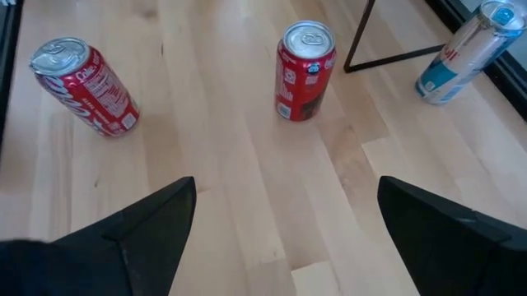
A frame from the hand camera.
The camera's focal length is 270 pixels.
Measured across, the red can at <76, 75> comes to 6.3 cm.
